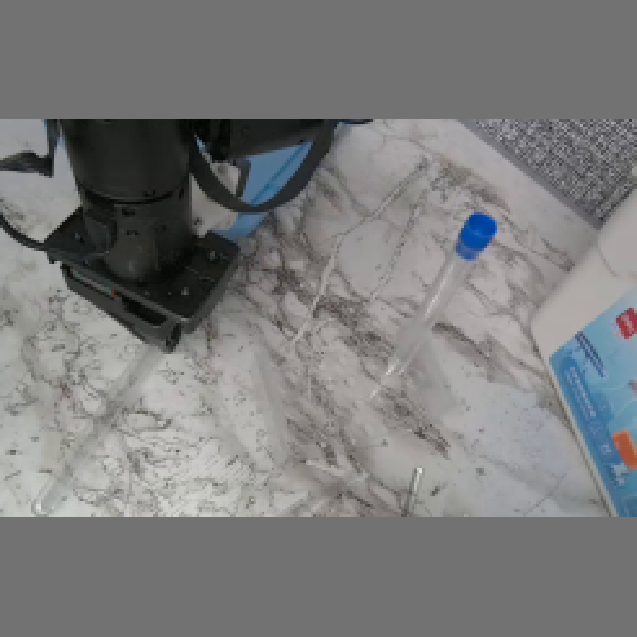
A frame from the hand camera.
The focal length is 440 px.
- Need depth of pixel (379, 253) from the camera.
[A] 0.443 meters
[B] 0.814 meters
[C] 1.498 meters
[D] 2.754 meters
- [A] 0.443 meters
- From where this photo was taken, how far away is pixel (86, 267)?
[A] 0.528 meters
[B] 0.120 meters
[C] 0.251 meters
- [C] 0.251 meters
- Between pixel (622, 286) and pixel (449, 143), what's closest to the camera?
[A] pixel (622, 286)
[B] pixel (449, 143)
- [A] pixel (622, 286)
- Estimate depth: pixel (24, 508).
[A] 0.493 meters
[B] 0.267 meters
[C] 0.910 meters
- [B] 0.267 meters
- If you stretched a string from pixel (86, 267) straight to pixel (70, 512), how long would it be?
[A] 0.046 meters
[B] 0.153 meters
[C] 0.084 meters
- [B] 0.153 meters
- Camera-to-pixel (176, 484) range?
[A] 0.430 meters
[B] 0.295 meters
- [B] 0.295 meters
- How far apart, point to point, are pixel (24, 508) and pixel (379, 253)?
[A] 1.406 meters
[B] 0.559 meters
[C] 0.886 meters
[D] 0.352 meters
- [D] 0.352 meters
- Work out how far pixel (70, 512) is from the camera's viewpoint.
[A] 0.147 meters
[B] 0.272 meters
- [B] 0.272 meters
